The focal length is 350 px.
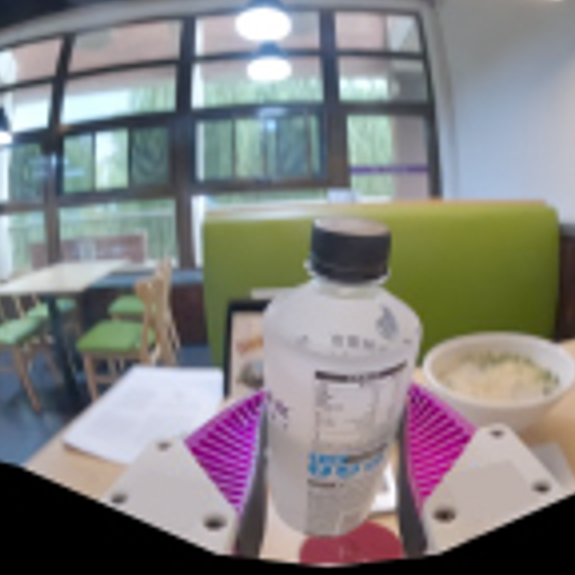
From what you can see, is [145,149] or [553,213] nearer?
[553,213]

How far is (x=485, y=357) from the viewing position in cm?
38.2

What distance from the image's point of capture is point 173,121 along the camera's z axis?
8.460ft

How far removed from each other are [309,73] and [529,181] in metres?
2.016

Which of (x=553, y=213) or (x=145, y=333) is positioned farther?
(x=145, y=333)

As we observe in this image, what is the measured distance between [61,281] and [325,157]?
221.3 cm

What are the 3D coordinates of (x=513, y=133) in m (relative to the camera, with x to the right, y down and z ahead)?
(1.246, -0.839, 1.506)

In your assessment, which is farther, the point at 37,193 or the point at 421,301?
the point at 37,193

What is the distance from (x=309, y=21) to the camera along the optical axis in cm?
241.1

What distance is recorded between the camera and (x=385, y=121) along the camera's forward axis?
2.674m

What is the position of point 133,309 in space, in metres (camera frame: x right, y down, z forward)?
(-1.040, 0.167, 2.191)

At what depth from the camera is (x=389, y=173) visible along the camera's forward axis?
278.7 centimetres

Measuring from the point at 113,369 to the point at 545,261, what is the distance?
97.36 inches

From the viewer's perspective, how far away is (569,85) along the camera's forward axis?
0.924 meters

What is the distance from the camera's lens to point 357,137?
2703mm

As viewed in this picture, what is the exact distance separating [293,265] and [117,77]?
2660 millimetres

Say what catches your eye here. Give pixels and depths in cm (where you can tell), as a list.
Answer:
- green booth seat (441,261): 103.8 cm
- white bowl (497,373): 34.2 cm
- clear plastic water bottle (337,393)

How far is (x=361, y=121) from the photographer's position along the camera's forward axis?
266.9 centimetres
